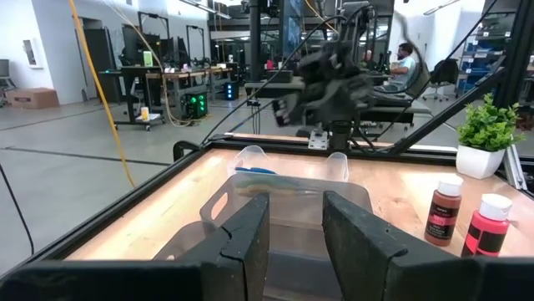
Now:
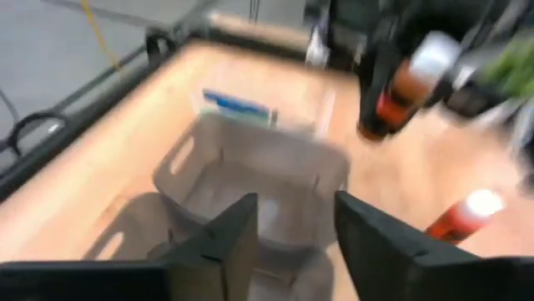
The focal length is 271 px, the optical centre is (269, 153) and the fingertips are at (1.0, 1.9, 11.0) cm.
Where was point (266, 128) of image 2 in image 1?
[287, 176]
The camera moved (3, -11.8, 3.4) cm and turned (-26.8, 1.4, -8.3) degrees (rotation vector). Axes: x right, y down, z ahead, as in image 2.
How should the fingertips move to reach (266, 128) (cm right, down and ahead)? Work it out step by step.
In image 1: (287, 176)
Lens distortion: small
Without the rotation = (287, 176) rotated by (26.8, -1.4, 8.3) degrees = (287, 46)
Parallax in y = 46 - 128 = -82 px
Pixels from centre = 46 - 153 = -107 px
Depth = (focal length × move down - pixels from centre × move ahead) / parallax = (271 × (-11.8) - (-107) × 3.4) / (-82) = (-3197.8 - (-363.8)) / (-82) = -2834 / (-82) = 34.6 cm
Right of the camera = (x - centre x) × depth / focal length = (266 - 269) × 34.6 / 271 = -0.4 cm
Down from the camera = (y - centre y) × depth / focal length = (128 - 153) × 34.6 / 271 = -3.2 cm
Offset = (right, down, depth) - fingertips = (-0.4, -3.2, 34.6) - (1.0, 1.9, 11.0) = (-1.4, -5.1, 23.6) cm
Between the fingers? no
